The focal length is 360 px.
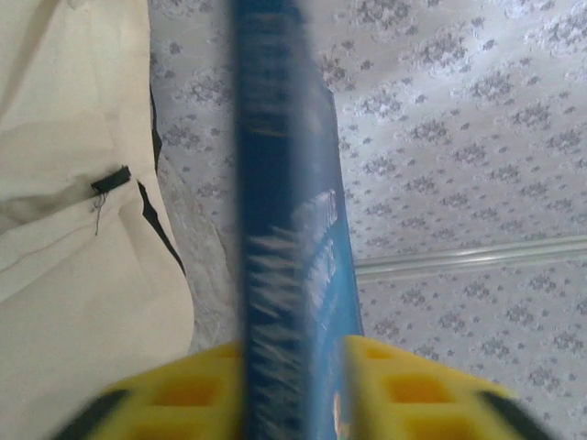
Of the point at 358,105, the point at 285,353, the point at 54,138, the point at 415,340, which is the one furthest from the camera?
the point at 415,340

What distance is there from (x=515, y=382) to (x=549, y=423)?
7.0cm

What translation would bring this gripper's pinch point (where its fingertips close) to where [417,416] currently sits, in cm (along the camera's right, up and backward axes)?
(1.8, 0.3, 3.5)

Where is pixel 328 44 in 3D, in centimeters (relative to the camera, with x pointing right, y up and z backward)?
(3.2, 18.3, -37.1)

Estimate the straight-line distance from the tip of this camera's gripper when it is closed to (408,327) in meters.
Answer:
0.678

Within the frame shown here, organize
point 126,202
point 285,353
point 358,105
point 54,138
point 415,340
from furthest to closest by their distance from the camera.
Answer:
point 415,340 → point 358,105 → point 126,202 → point 54,138 → point 285,353

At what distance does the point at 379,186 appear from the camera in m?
0.573

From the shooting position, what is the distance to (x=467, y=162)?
0.534m

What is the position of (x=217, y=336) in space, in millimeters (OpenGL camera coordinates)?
(-133, -193, -596)

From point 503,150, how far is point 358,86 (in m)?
0.254

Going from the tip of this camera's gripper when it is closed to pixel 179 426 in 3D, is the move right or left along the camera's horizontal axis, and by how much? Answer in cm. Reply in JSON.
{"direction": "left", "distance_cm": 2.1}

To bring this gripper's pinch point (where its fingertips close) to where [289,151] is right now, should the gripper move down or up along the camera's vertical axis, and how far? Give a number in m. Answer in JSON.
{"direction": "up", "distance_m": 0.047}

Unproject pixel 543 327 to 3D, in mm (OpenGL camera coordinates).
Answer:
(457, -200, -662)

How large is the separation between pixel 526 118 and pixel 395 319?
0.432 m

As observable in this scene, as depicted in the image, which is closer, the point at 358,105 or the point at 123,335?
the point at 123,335

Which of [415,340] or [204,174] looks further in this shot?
[415,340]

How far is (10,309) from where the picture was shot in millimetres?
213

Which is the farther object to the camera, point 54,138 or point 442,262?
point 442,262

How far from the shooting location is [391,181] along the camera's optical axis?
0.565 meters

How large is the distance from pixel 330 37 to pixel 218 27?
0.112 m

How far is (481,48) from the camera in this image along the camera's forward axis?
15.03 inches

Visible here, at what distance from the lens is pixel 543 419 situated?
1.949ft

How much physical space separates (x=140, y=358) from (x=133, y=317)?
38mm

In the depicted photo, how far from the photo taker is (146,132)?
37.4 cm

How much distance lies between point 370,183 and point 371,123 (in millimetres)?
124

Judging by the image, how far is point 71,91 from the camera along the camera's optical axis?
0.865 feet

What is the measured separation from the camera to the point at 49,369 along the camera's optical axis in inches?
8.96
